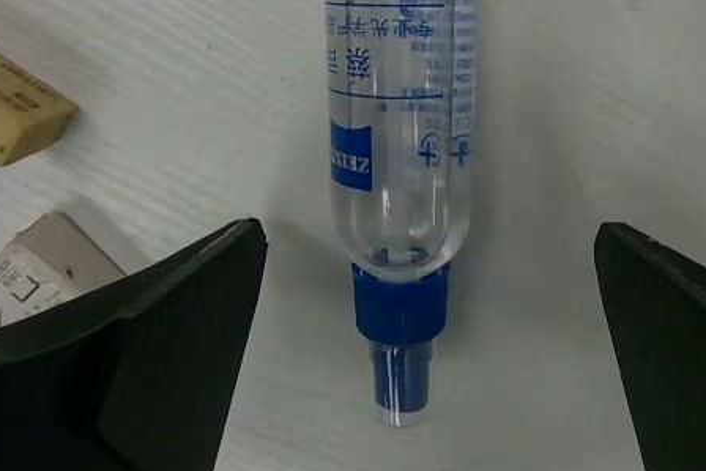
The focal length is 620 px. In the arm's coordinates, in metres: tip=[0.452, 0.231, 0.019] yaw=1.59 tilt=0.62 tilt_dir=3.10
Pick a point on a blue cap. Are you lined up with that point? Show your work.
Blue cap: pixel (402, 307)
Where the gripper would land if it went straight down: (426, 234)
Error right in the image: about -0.006 m
Error up in the image: about -0.012 m
Image right, in the arm's axes = (cos(yaw), sin(yaw)) = (cos(1.59), sin(1.59)) = (-0.019, 1.000)
Image up, in the arm's axes = (-sin(yaw), cos(yaw)) = (-1.000, -0.019)
Move = error right * image right + error up * image up = -0.006 * (-0.019, 1.000) + (-0.012) * (-1.000, -0.019) = (0.012, -0.006) m
Goal = tip + move = (0.452, 0.231) + (0.012, -0.006) = (0.464, 0.225) m
Distance to move = sqrt(0.012^2 + (-0.006)^2) = 0.013 m
Lined up (within 0.02 m)? 0.013 < 0.02, so yes
